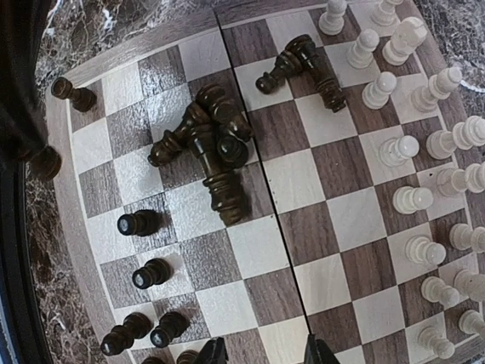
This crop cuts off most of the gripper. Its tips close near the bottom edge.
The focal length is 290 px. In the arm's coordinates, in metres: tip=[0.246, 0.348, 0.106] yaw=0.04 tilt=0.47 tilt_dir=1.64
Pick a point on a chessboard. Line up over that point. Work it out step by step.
Chessboard: at (315, 263)
Spot straight below the gripper: (267, 299)
Gap right in the image ≈ 0.027 m
Gap up in the image ≈ 0.021 m
Image right, in the arm's axes = (cos(yaw), sin(yaw)) = (cos(0.04), sin(0.04)) = (0.999, 0.040)
Image up, in the arm's axes = (-sin(yaw), cos(yaw)) = (-0.040, 0.999)
Move = gap right · image right + gap up · image up = 0.027 · (0.999, 0.040) + 0.021 · (-0.040, 0.999) = (0.026, 0.022) m
Goal = tip + move = (0.246, 0.348) + (0.026, 0.022) = (0.272, 0.370) m
Distance to move = √(0.026² + 0.022²) = 0.034 m
Lined up already (within 0.02 m)? 0.034 ≥ 0.02, so no
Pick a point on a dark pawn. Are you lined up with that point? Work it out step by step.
Dark pawn: at (83, 98)
Spot straight below the gripper: (267, 299)
Gap right in the image ≈ -0.120 m
Gap up in the image ≈ 0.124 m
Image right, in the arm's axes = (cos(yaw), sin(yaw)) = (cos(0.04), sin(0.04)) = (0.999, 0.040)
Image up, in the arm's axes = (-sin(yaw), cos(yaw)) = (-0.040, 0.999)
Move = gap right · image right + gap up · image up = -0.120 · (0.999, 0.040) + 0.124 · (-0.040, 0.999) = (-0.125, 0.119) m
Goal = tip + move = (0.246, 0.348) + (-0.125, 0.119) = (0.121, 0.467) m
Distance to move = √((-0.125)² + 0.119²) = 0.173 m
Lined up (within 0.02 m)? 0.173 ≥ 0.02, so no
